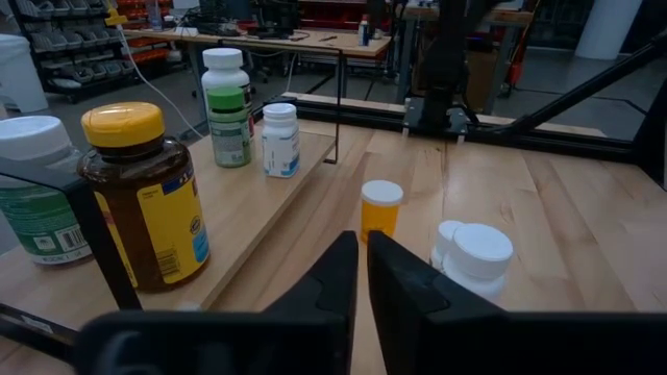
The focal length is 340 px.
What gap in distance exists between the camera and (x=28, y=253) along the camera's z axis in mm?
275

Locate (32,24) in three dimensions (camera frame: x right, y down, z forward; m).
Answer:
(-2.740, -1.505, 3.029)

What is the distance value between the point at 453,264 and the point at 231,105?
12.11 inches

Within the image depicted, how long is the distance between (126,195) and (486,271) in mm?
254

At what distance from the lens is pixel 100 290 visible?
26.7 cm

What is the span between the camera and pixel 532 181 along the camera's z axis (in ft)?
1.762

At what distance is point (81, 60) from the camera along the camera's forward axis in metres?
3.335

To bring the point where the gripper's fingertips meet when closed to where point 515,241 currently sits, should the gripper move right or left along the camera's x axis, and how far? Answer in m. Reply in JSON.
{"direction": "right", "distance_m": 0.209}

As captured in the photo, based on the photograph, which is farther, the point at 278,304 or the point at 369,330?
the point at 369,330

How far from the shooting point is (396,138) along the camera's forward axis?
67.3 cm

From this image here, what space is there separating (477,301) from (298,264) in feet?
1.031

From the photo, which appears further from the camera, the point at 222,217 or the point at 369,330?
the point at 222,217

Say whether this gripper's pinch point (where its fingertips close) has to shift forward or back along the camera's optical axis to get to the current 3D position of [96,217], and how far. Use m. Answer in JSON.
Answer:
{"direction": "forward", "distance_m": 0.048}

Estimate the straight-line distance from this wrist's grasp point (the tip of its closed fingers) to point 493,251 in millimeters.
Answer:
176

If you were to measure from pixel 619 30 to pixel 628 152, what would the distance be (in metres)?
4.837

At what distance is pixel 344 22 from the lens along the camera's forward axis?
2.730 metres

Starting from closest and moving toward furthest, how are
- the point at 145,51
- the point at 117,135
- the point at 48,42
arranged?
the point at 117,135 < the point at 48,42 < the point at 145,51

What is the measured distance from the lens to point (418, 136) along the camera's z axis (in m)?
0.682

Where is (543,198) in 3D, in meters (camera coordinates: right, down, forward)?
(0.307, 0.011, 0.495)

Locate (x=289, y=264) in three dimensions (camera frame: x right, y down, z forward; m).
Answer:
(-0.050, 0.079, 0.364)

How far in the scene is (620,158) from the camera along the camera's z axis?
1.996 feet

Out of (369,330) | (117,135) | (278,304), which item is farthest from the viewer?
(369,330)

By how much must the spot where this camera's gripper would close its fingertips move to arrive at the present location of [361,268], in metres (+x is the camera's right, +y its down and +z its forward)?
(0.017, 0.064, 0.254)

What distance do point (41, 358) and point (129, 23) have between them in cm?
276.3

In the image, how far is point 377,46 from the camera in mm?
1858

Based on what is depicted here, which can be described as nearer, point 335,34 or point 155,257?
point 155,257

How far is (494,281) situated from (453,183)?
29.0 cm
